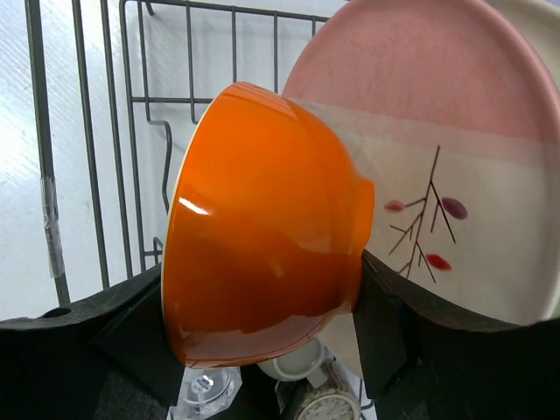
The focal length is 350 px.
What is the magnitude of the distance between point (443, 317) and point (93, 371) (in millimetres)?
70

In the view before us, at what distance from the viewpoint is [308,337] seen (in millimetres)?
116

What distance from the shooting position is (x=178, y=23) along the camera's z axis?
0.244 meters

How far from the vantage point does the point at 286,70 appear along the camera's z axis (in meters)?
0.272

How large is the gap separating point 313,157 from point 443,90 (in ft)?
0.245

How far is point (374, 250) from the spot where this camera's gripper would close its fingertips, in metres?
0.064

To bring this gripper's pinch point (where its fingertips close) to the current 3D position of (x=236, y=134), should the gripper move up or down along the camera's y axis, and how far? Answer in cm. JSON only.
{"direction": "up", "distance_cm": 4.0}

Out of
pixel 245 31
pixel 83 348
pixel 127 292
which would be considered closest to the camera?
pixel 83 348

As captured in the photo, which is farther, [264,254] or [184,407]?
[184,407]

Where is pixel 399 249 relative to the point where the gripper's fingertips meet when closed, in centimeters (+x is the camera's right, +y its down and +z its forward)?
(6.2, 0.2, 2.3)

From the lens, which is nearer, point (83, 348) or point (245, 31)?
point (83, 348)

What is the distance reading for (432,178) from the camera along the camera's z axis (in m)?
0.151

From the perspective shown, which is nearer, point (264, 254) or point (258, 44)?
point (264, 254)

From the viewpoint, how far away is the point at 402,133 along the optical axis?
0.163 meters

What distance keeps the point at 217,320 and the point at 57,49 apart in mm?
230

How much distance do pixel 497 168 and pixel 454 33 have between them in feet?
0.184

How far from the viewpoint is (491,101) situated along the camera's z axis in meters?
0.125

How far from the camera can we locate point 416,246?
16.2 cm

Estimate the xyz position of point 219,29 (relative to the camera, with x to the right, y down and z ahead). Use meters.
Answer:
(-0.050, -0.132, 0.253)

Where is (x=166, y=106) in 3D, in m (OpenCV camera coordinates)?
(-0.089, -0.075, 0.254)

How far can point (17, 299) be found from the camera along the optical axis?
253 millimetres

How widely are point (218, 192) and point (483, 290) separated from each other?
0.366 ft

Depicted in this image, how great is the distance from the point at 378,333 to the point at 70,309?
79 mm

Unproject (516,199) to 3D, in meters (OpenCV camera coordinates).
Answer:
(0.081, -0.003, 0.121)

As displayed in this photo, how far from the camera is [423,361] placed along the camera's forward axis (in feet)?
0.212

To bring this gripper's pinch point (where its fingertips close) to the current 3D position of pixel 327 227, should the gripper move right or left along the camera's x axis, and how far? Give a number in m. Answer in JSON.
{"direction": "right", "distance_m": 0.018}

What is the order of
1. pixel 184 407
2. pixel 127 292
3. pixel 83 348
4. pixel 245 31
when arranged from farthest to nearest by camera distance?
pixel 245 31
pixel 184 407
pixel 127 292
pixel 83 348
